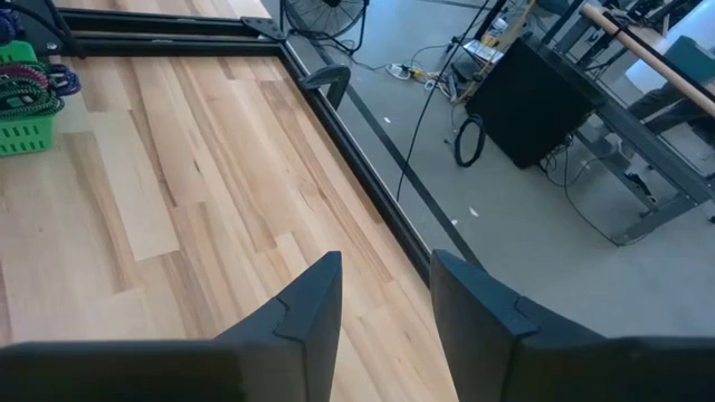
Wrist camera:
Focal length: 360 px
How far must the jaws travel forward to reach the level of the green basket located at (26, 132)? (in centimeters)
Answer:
~24.1 cm.
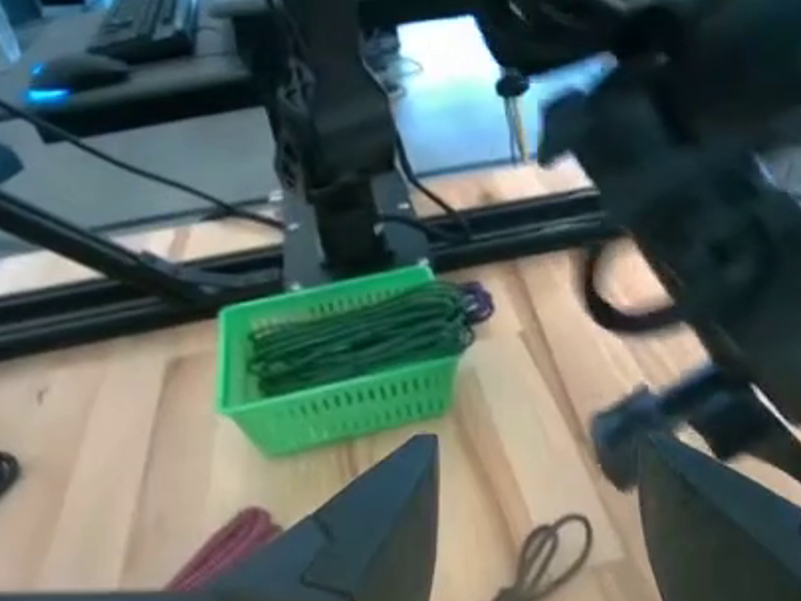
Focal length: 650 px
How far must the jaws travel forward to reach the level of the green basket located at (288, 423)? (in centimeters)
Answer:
~25.5 cm.
